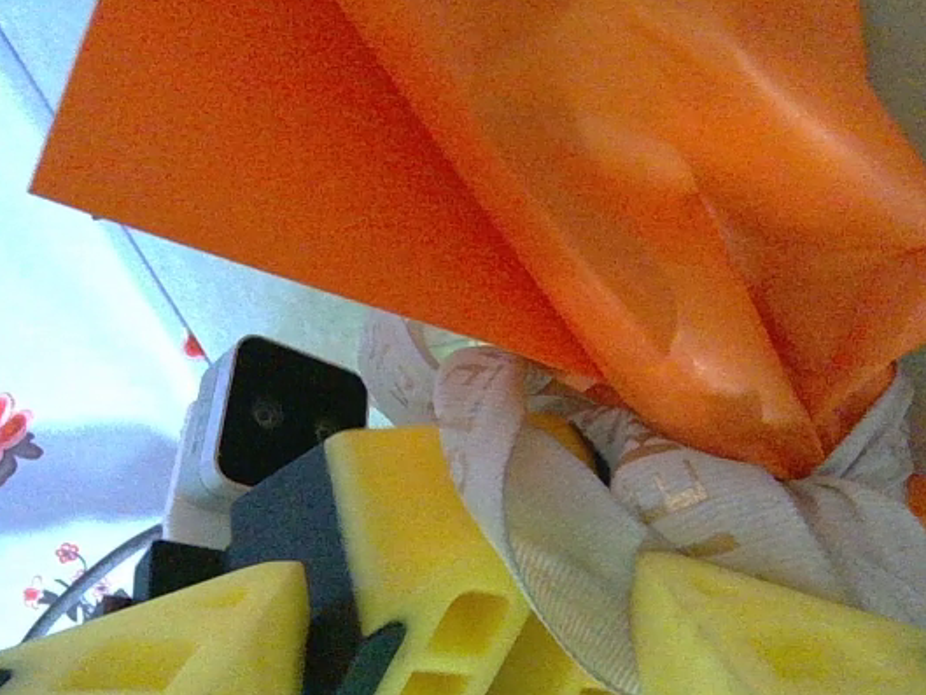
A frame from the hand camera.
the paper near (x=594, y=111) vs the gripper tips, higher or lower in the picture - Higher
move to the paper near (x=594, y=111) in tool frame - Right: 0.5 inches / up: 2.5 inches / forward: 0.0 inches
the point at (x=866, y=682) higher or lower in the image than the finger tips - Lower
